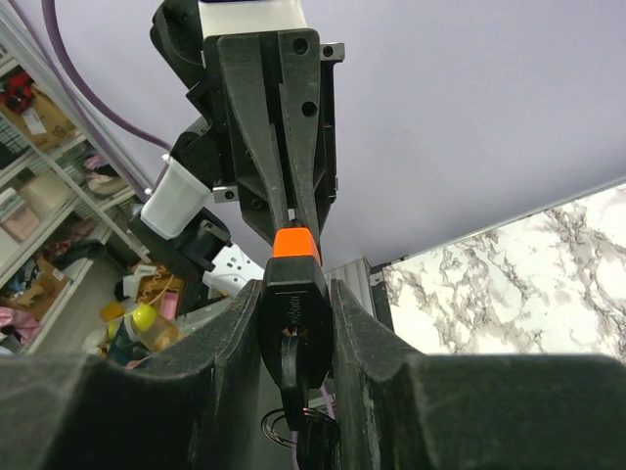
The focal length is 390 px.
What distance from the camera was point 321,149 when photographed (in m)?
0.223

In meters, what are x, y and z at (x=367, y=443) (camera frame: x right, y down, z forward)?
(0.008, 0.031, 0.058)

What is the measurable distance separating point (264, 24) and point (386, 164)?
552 mm

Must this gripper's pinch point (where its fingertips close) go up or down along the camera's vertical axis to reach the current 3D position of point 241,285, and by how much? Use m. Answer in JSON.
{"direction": "down", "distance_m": 0.050}

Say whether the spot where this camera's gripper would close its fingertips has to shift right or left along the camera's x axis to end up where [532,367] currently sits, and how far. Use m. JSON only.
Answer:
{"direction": "right", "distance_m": 0.025}

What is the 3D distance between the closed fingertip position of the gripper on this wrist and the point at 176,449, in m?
0.095

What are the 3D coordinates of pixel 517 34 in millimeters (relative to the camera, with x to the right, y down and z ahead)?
(317, -317, 595)

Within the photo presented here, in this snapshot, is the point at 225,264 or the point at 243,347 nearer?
the point at 243,347

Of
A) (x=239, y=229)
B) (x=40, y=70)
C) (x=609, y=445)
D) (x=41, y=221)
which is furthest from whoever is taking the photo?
(x=41, y=221)

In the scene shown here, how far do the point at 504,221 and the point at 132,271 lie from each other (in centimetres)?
245.4

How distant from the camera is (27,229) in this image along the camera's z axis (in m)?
2.061

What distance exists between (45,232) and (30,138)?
511 millimetres

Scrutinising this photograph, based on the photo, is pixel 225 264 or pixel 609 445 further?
pixel 225 264

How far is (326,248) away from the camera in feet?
2.817

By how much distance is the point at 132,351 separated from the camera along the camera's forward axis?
6.896 ft

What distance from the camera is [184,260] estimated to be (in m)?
0.530

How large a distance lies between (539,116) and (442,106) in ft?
0.583

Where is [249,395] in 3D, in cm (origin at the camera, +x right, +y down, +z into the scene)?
(-1.7, 4.0, 9.7)

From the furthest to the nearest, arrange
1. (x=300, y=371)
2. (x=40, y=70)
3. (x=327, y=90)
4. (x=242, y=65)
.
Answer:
(x=40, y=70) → (x=327, y=90) → (x=242, y=65) → (x=300, y=371)

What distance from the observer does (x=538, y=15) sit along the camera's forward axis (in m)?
0.580

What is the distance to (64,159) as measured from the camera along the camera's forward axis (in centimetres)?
221.4

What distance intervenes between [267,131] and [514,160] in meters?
0.675

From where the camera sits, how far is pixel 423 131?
0.690 metres

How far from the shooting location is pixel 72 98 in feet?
2.032

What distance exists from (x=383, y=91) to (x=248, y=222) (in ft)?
1.663

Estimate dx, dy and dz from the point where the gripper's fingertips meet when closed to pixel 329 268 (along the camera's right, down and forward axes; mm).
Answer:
(37, 54, 748)

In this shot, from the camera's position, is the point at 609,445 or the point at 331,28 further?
the point at 331,28
